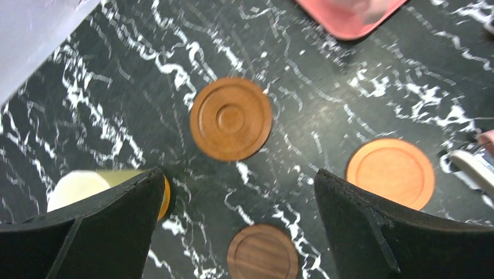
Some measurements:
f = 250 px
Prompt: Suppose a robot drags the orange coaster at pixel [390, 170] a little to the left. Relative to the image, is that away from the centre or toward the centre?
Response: toward the centre

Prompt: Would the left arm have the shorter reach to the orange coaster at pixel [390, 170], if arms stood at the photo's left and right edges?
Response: no

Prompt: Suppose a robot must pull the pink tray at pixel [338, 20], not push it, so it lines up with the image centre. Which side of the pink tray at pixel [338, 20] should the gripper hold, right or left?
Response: left

